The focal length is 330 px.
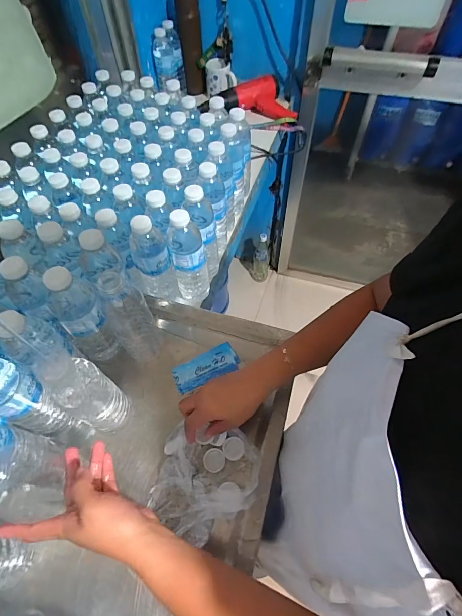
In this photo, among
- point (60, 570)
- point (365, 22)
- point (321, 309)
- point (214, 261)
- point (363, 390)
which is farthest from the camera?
point (321, 309)

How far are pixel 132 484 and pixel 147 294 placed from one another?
320mm

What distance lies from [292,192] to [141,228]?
90.8cm

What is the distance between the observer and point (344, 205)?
2068 millimetres

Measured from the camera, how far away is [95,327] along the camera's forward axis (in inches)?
18.43

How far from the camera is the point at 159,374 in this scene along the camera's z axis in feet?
1.834

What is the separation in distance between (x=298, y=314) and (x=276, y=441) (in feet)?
3.679

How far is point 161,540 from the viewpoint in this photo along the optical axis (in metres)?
0.313

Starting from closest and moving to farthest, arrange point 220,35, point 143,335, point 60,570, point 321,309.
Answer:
point 60,570 → point 143,335 → point 220,35 → point 321,309

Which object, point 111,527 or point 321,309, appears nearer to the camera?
point 111,527

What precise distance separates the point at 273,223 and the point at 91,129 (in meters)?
0.976

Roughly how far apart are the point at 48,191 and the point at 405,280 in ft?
2.067

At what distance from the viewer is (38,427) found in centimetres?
47.8

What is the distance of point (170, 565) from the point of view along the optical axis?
0.301m

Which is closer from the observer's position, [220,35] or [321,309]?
[220,35]

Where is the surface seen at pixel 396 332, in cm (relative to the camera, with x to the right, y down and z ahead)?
(13.3, 2.0, 26.3)

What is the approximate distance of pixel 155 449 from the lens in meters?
0.489

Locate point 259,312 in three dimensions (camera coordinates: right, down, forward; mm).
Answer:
(142, 23, 1604)

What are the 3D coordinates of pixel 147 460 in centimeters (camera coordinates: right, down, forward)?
(-12.3, 22.5, 48.0)

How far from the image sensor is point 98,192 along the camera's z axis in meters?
0.569

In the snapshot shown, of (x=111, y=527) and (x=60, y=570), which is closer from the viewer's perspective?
(x=111, y=527)

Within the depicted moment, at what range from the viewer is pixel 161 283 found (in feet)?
2.007

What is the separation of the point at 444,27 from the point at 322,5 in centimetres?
91.7
